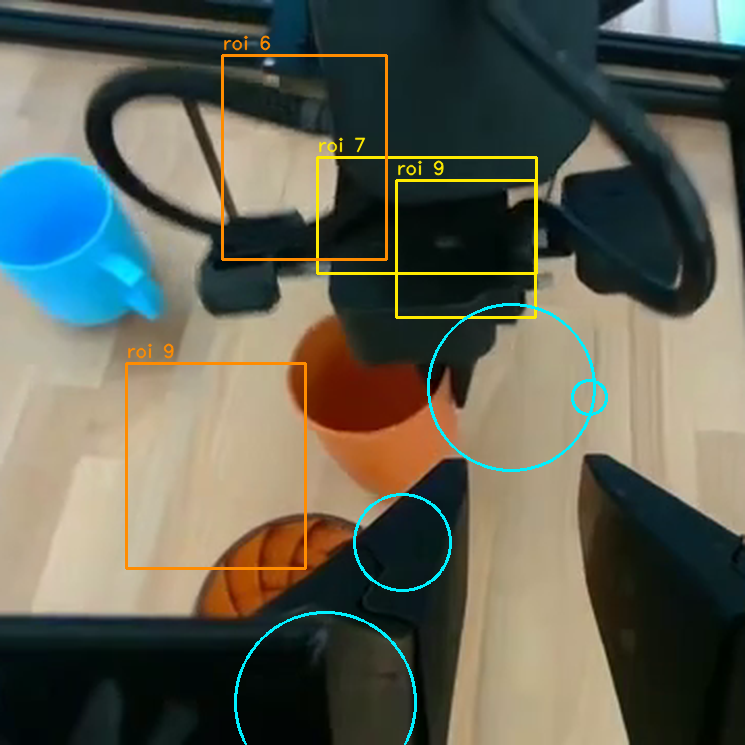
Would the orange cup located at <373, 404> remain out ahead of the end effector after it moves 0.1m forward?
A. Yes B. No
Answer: A. Yes
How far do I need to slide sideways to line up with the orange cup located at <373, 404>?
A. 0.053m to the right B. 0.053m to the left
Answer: B. 0.053m to the left
